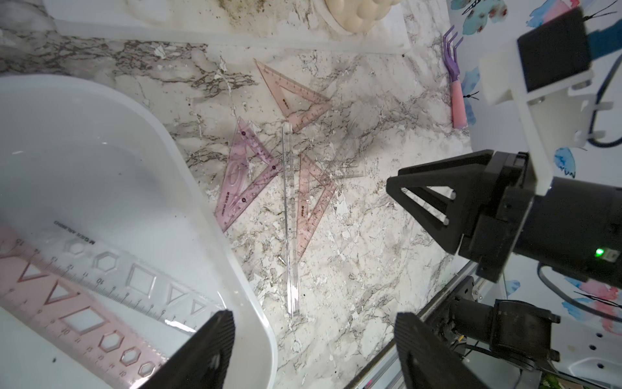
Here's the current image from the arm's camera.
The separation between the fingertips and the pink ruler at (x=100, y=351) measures 18.4 cm.
